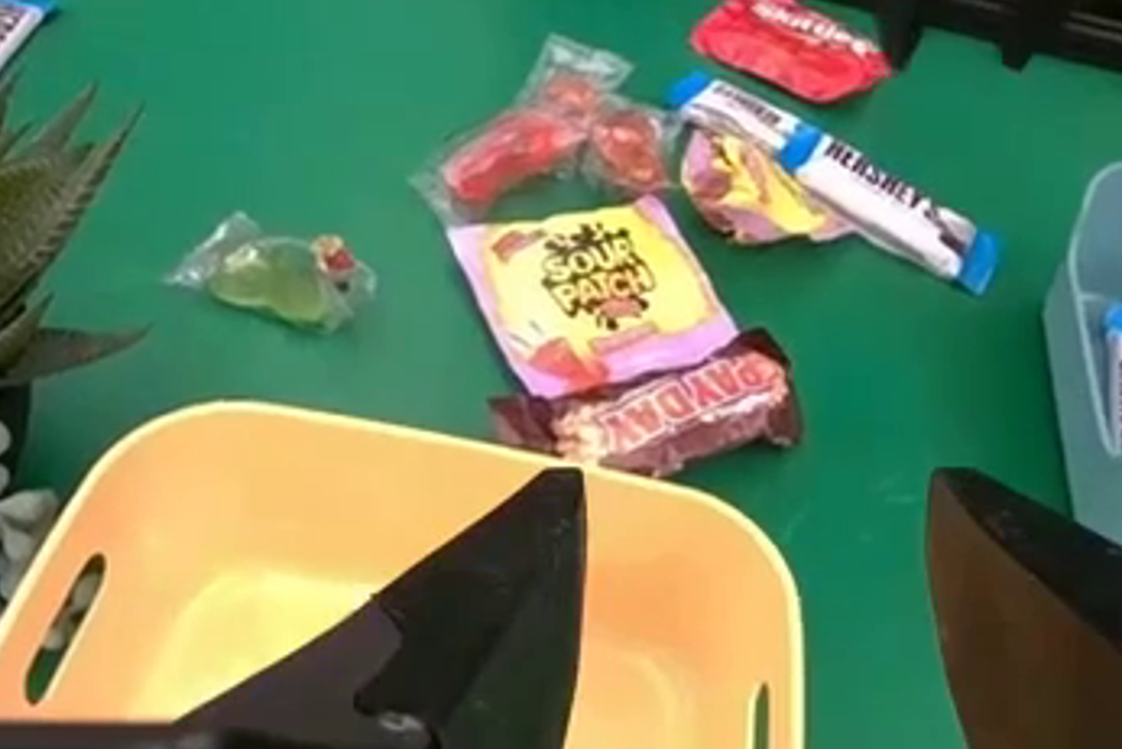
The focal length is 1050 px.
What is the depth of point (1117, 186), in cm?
36.7
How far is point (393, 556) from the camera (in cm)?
26.1
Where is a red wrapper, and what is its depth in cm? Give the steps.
Position in the image: (760, 34)
Endpoints: (714, 10), (877, 83)
Span in the image = √((877 − 714)² + (83 − 10)²) = 179 px
True span ≈ 8.3 cm
Depth = focal length × true span / span in the image = 1050 × 8.3 / 179 = 48.7 cm
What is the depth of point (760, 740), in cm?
23.1
